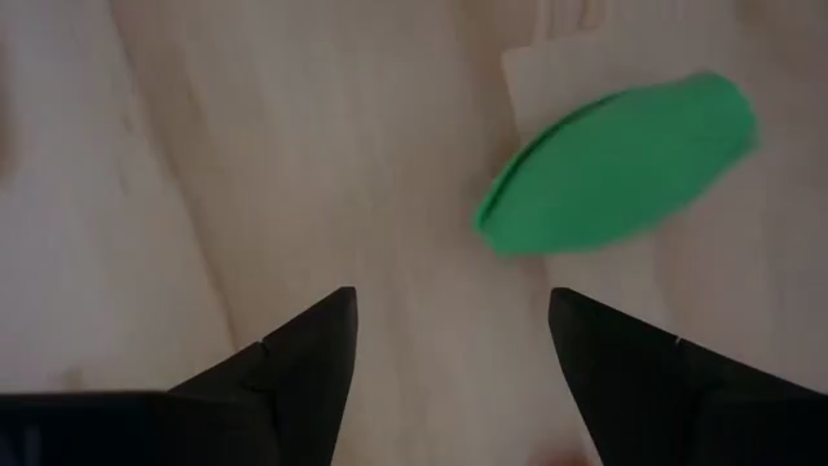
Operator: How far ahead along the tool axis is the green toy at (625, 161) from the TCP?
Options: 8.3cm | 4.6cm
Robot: 4.6cm
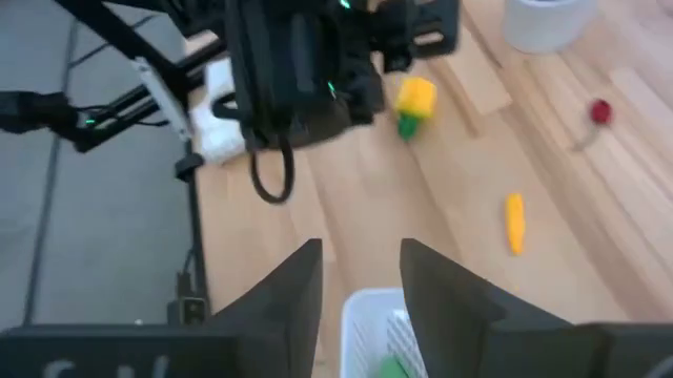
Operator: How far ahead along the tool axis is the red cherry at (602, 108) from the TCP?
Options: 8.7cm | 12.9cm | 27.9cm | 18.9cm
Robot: 27.9cm
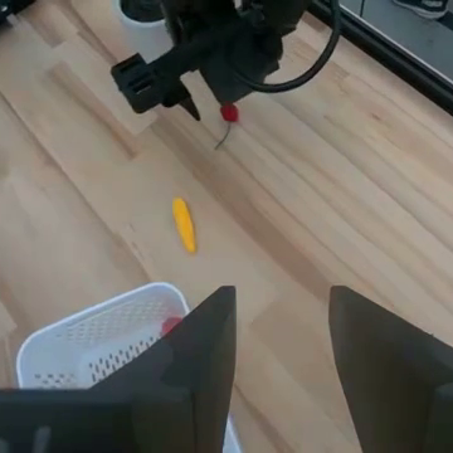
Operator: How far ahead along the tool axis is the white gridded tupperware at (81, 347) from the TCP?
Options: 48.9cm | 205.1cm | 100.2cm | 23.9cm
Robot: 23.9cm
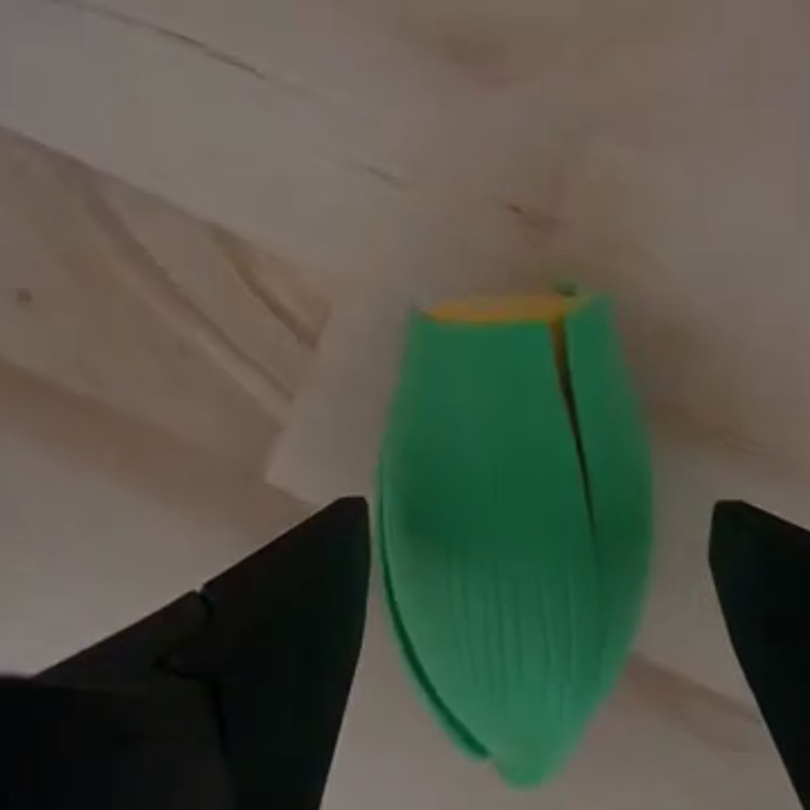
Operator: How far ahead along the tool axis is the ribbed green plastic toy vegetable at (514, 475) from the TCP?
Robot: 0.9cm
